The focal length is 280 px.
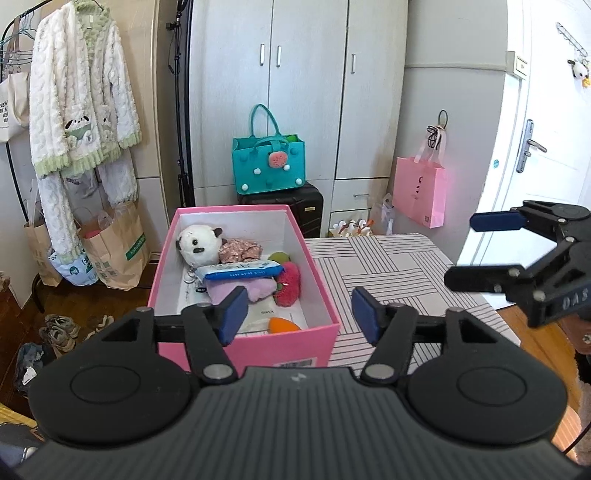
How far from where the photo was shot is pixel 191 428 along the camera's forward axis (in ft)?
0.123

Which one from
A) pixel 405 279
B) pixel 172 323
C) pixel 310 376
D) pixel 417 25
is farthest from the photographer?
pixel 417 25

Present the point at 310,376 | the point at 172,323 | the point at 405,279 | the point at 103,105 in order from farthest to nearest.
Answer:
the point at 103,105 → the point at 405,279 → the point at 172,323 → the point at 310,376

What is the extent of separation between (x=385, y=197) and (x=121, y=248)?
1.334 meters

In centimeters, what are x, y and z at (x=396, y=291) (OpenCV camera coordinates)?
(18.1, 11.6, 47.5)

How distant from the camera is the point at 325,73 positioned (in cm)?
109.8

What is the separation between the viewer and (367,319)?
0.109 metres

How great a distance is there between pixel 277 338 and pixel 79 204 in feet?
4.786

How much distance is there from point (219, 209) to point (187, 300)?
0.168 m

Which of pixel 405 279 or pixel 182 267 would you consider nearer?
pixel 182 267

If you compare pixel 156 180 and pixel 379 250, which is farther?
pixel 156 180

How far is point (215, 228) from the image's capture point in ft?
1.478

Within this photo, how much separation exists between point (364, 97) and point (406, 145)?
0.329 metres

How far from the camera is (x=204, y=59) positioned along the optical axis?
930 millimetres

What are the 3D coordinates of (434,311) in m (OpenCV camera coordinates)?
(0.241, 0.148, 0.426)

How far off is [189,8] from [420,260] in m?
1.210

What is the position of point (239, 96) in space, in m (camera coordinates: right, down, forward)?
(-0.246, -0.554, 1.054)

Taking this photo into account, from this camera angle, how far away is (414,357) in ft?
1.126

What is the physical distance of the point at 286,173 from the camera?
1.106 metres

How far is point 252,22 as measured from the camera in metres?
0.902

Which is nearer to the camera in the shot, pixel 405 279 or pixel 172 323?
pixel 172 323

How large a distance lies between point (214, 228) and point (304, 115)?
87.7 cm

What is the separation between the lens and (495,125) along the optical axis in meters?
0.729
